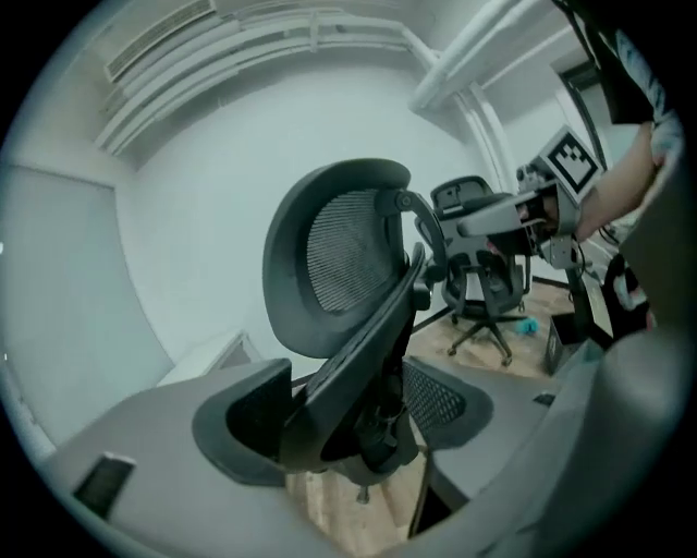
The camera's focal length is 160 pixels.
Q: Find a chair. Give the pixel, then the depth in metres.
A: x=338, y=252, 0.168 m
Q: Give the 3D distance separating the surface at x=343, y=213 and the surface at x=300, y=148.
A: The vector from the surface at x=343, y=213 to the surface at x=300, y=148 has a length of 1.269 m.
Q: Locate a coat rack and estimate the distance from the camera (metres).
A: There isn't a coat rack in this view.
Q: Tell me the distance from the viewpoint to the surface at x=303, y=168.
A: Measured from the camera, the surface at x=303, y=168 is 1.033 m away.
